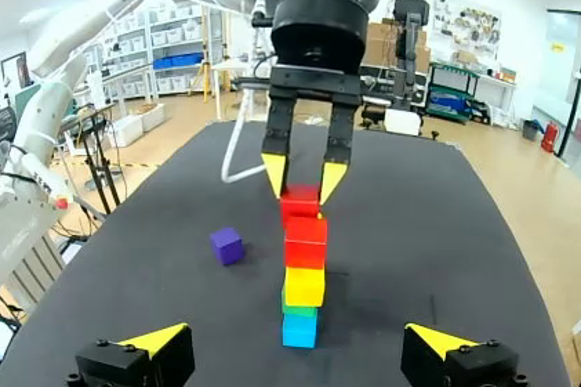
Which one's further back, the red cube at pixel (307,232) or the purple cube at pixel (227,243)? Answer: the purple cube
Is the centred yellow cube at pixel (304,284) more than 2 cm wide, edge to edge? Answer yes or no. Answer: yes
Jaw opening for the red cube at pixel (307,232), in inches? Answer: around 1.2 in
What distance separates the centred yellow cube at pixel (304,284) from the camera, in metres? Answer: around 0.226 m
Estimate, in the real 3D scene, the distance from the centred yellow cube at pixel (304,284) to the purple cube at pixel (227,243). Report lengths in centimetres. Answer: around 14.4 cm
